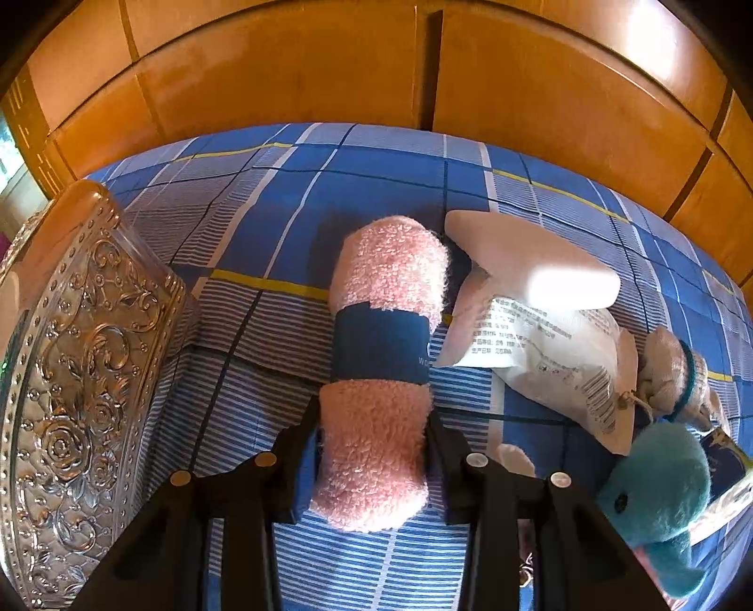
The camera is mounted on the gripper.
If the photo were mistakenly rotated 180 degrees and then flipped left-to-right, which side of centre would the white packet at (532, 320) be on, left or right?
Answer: right
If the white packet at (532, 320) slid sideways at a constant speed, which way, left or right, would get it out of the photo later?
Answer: left
